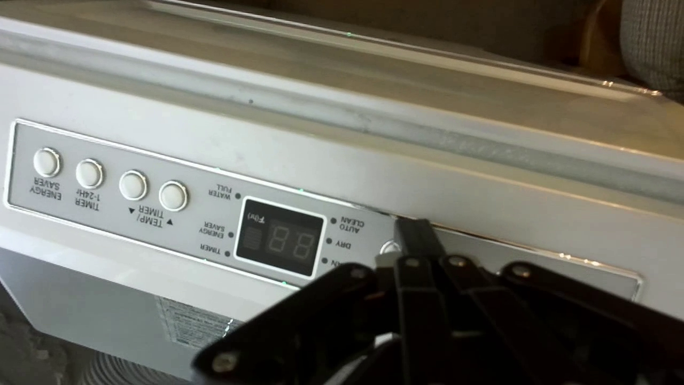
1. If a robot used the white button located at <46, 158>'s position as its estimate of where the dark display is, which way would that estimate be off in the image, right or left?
left
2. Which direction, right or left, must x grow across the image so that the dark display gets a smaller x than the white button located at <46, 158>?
left
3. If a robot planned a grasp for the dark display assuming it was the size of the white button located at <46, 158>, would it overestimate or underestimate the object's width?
underestimate
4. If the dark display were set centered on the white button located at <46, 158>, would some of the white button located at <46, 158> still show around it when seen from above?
no
